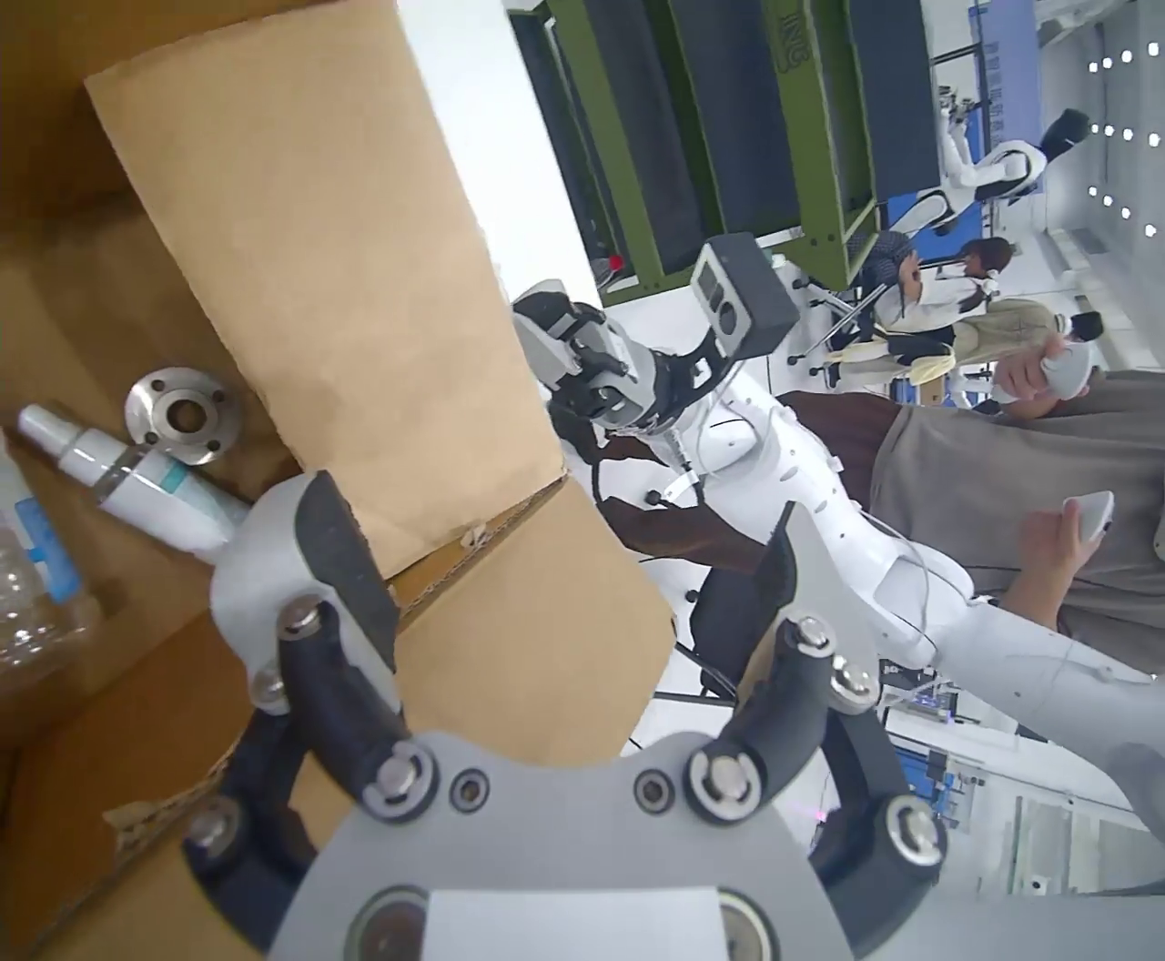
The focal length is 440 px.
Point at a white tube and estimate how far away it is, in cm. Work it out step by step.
Pixel: (136, 473)
Opposite edges: (107, 512), (141, 448)
Size in the image = sqrt((141 - 107)^2 + (512 - 448)^2) = 72 px
Physical size: about 3.5 cm
Distance = focal length * physical size / size in the image = 440 * 3.5 / 72 = 21.4 cm
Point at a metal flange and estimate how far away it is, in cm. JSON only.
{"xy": [185, 415], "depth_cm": 23.8}
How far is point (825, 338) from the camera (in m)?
2.98
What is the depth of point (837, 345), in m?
3.08
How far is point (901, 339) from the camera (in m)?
2.62
